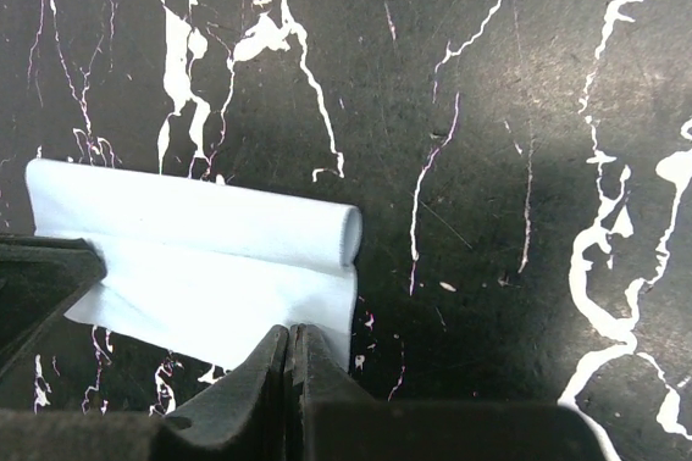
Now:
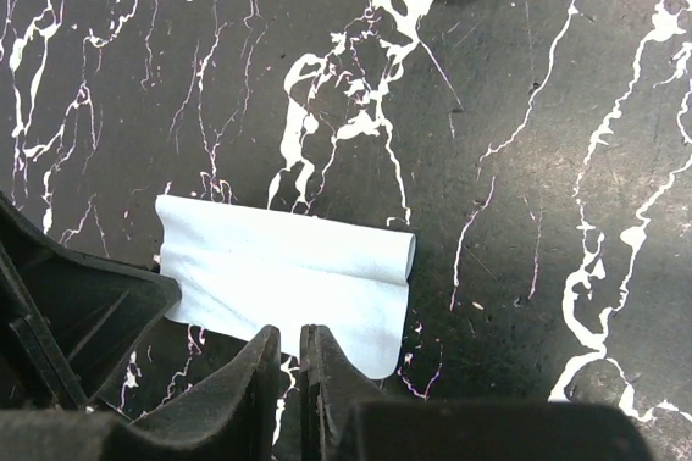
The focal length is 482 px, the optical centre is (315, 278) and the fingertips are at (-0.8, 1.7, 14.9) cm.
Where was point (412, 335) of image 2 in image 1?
[363, 331]
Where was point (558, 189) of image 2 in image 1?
[555, 104]
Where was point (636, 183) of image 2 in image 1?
[682, 81]
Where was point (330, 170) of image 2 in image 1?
[230, 108]
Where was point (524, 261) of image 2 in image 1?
[509, 218]
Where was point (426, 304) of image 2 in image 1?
[377, 287]
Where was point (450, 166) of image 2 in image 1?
[394, 84]
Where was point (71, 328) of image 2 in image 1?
out of view
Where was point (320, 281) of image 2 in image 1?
[237, 268]
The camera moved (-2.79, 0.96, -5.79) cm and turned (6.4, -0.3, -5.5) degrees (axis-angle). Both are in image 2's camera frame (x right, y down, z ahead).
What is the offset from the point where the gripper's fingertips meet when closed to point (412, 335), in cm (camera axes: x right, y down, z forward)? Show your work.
Match in image 1: (363, 331)
Lens distortion: small
Corrected for the turn = (363, 331) rotated by (-6.4, 0.3, 5.5) degrees = (358, 391)
Parallax in y = 391 − 335 = 56 px
Pixels from centre = 391 − 278 = 113 px
Depth = (focal length × move down − pixels from centre × move ahead) ÷ parallax = (482 × 0.96 − 113 × (-5.79)) ÷ 56 = (462.72 − (-654.27)) ÷ 56 = 1116.99 ÷ 56 = 19.9 cm
Right of the camera = (x − centre x) × depth ÷ focal length = (412 − 315) × 19.9 ÷ 482 = 4.0 cm
Down from the camera = (y − centre y) × depth ÷ focal length = (335 − 278) × 19.9 ÷ 482 = 2.4 cm
Offset = (right, down, depth) − fingertips = (4.0, 2.4, 19.9) − (-0.8, 1.7, 14.9) = (4.8, 0.7, 5.0) cm
Is that point where the fingertips would close? no
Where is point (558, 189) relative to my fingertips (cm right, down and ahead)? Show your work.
Match in image 1: (555, 104)
Lens distortion: small
Corrected for the turn = (555, 104) rotated by (-6.4, 0.3, 5.5) degrees = (563, 185)
Parallax in x = 563 − 558 = 5 px, too small to triangulate
Estimated depth ≈ 17.3 cm
Right of the camera = (x − centre x) × depth ÷ focal length = (558 − 315) × 17.3 ÷ 482 = 8.7 cm
Down from the camera = (y − centre y) × depth ÷ focal length = (189 − 278) × 17.3 ÷ 482 = -3.2 cm
Offset = (right, down, depth) − fingertips = (8.7, -3.2, 17.3) − (-0.8, 1.7, 14.9) = (9.5, -4.9, 2.4) cm
Is that point where the fingertips would close? no
